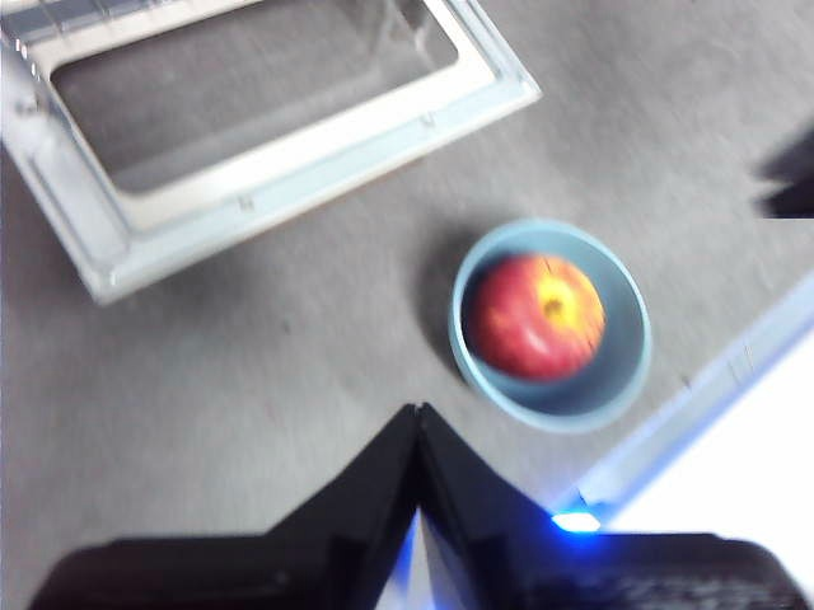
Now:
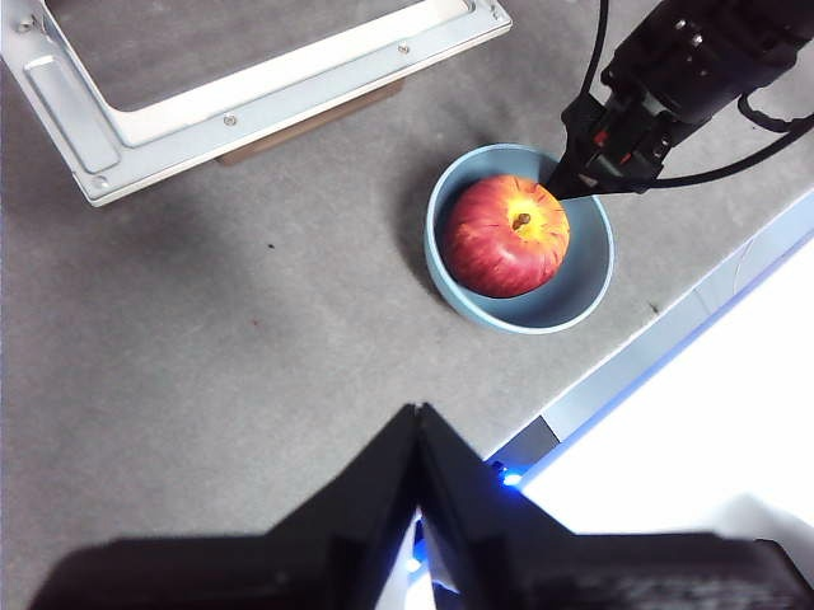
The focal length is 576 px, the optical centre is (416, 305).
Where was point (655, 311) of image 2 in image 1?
[686, 384]
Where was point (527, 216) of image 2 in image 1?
[559, 304]
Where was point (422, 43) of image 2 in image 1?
[447, 116]
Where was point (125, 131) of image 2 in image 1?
[134, 217]
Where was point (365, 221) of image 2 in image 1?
[384, 297]
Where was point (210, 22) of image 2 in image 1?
[223, 90]
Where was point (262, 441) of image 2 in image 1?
hidden
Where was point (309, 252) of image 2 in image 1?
[326, 332]
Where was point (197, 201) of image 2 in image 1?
[209, 282]
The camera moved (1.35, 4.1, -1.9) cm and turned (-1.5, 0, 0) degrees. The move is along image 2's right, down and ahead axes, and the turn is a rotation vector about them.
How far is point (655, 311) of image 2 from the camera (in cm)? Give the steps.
Match in image 1: (686, 384)
Lens distortion: small
With the camera's turn undone = (686, 384) rotated by (1.5, 0, 0) degrees = (685, 369)
Shift in y = 369 - 311 = 58 px
Pixels from centre = 369 - 305 = 64 px
Depth = (focal length · move down - pixels from centre · move ahead) / shift = (576 · 4.1 - 64 · (-1.9)) / 58 = (2361.6 - (-121.6)) / 58 = 2483.2 / 58 = 42.8 cm
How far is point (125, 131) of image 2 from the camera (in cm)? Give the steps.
Match in image 1: (134, 217)
Lens distortion: small
With the camera's turn undone = (134, 217) rotated by (1.5, 0, 0) degrees = (133, 202)
Shift in y = 202 - 131 = 71 px
Pixels from centre = 202 - 305 = -103 px
Depth = (focal length · move down - pixels from centre · move ahead) / shift = (576 · 4.1 - (-103) · (-1.9)) / 71 = (2361.6 - 195.7) / 71 = 2165.9 / 71 = 30.5 cm
